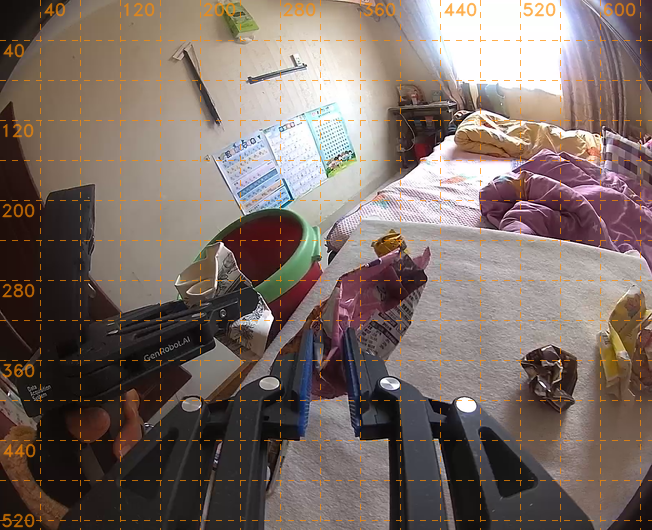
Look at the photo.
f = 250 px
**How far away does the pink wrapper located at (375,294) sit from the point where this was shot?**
I'd say 14.1 cm.

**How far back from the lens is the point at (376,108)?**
It's roughly 202.2 cm from the lens.

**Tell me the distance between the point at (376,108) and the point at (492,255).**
They're about 238.9 cm apart.

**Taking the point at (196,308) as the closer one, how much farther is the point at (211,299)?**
Approximately 2.1 cm.

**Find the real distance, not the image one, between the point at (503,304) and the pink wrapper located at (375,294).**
~17.6 cm

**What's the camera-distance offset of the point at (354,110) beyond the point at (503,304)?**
164.1 cm.

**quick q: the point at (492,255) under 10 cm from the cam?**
no

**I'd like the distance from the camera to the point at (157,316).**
The point at (157,316) sits about 15.7 cm away.

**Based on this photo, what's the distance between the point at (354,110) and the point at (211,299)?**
approx 227.1 cm

